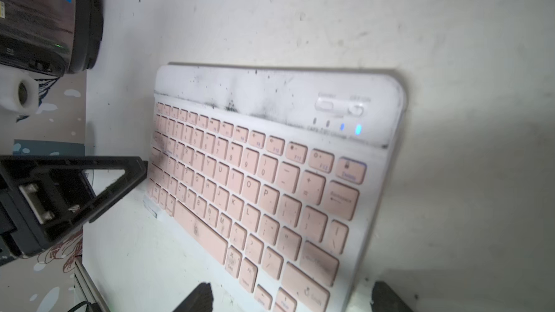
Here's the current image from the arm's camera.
Is the lit blue lamps seen at (358, 129) positioned to the left or right of the gripper in this frame? Answer in a sentence.
Pretty sure it's right.
Compute the displacement from the fingertips to the slider switch seen at (356, 110) in the end-effector frame. Answer in a sentence.
Travel 3.0 centimetres right, 6.8 centimetres up and 4.2 centimetres forward.
Project the fingertip-to-lit blue lamps seen at (358, 129) vector onto the approach axis: how long is it? Tell me briefly.
3.8 centimetres in the pointing direction.
How far above or below the gripper's pointing line does the lit blue lamps seen at (358, 129) sit in the in-hand camera? Tell me briefly.
A correction of 6.0 centimetres up.
